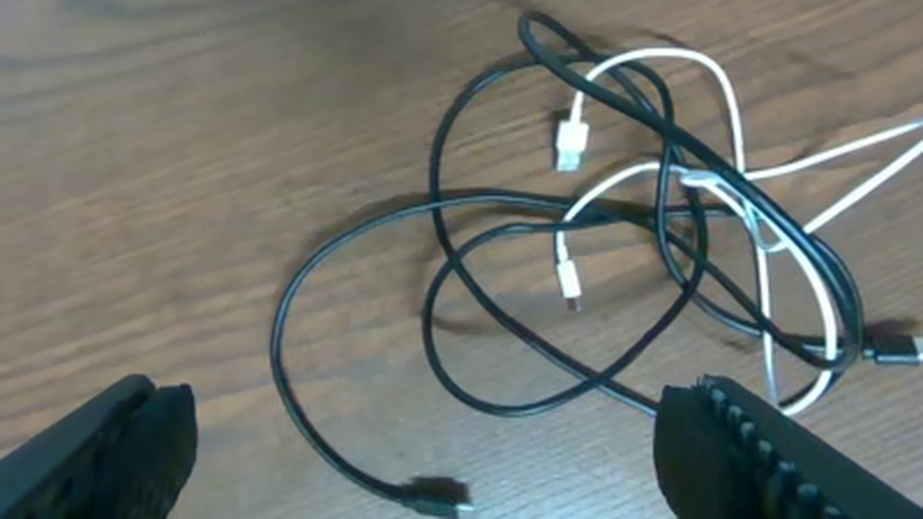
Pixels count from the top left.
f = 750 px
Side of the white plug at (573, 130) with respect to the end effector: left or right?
right
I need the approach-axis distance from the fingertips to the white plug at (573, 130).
around 28 cm
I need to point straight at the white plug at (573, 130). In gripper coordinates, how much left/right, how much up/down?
right by 7 cm; down by 9 cm
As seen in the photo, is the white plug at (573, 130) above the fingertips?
yes
